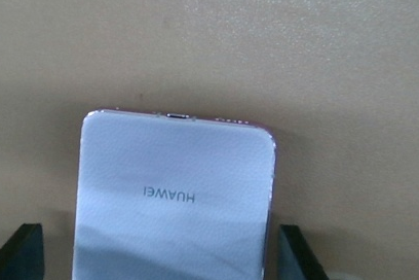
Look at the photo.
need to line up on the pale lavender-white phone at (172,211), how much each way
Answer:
right: 0.6 cm, up: 1.6 cm
